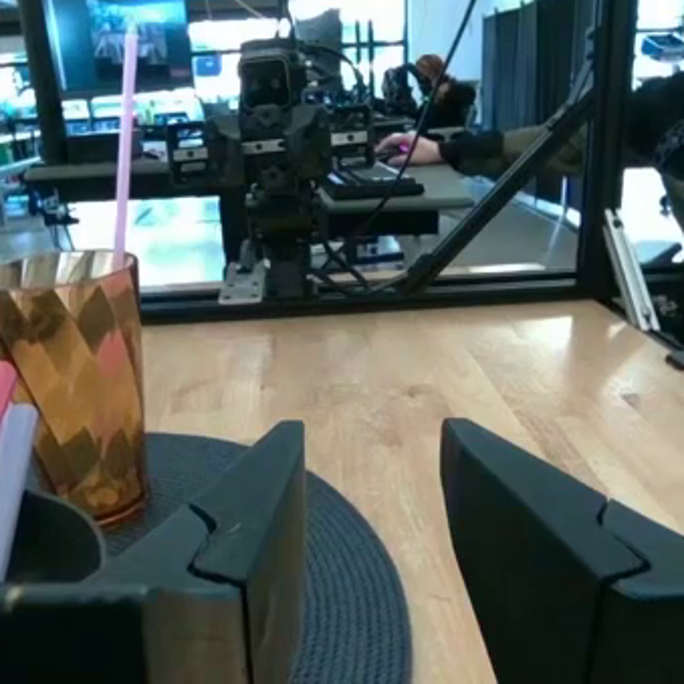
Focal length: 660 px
distance from fingertips to the amber cup located at (57,297)?
About 10.7 inches
